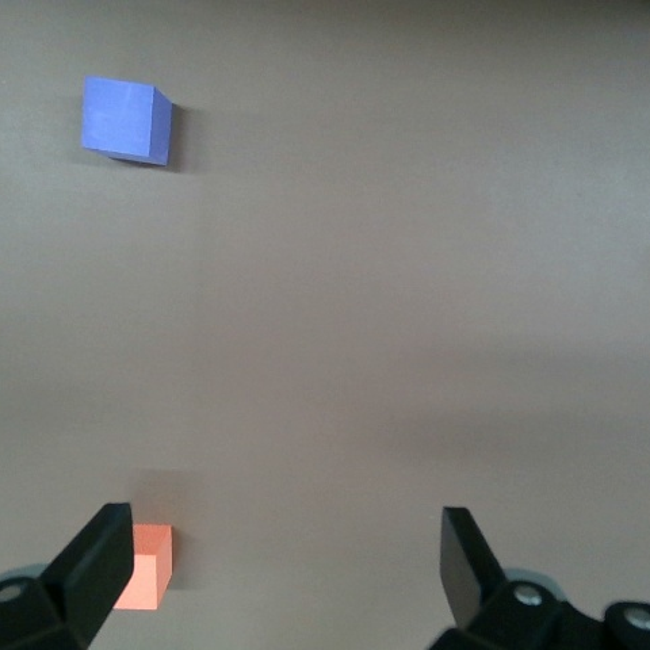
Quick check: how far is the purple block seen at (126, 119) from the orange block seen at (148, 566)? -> In the real scene, the purple block seen at (126, 119) and the orange block seen at (148, 566) are separated by 43.3 centimeters, point to point.
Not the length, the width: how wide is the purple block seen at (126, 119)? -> Edge to edge, the purple block seen at (126, 119) spans 7.7 centimeters.
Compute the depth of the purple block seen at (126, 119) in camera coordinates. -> In camera coordinates, the purple block seen at (126, 119) has a depth of 45.4 centimeters.
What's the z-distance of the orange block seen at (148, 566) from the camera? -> The distance between the lens and the orange block seen at (148, 566) is 53.3 centimeters.
